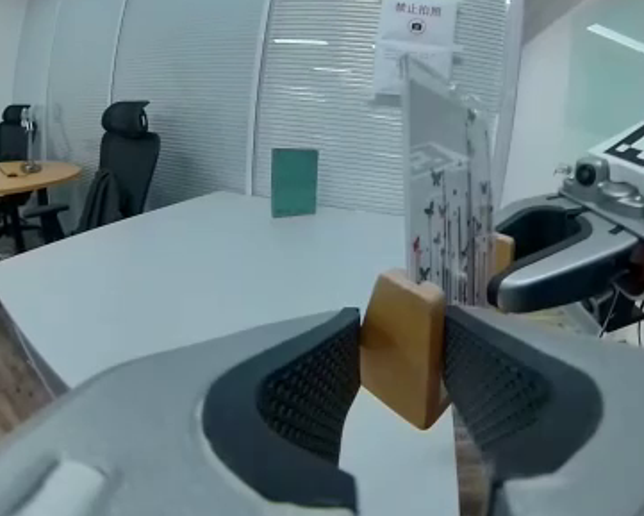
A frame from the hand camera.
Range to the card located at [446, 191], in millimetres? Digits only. 108
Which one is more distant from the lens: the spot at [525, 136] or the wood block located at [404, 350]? spot at [525, 136]
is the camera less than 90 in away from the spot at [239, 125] Yes.
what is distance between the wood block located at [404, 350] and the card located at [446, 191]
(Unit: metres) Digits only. 0.074
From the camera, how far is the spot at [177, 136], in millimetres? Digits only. 1362
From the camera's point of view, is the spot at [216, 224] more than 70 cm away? Yes.
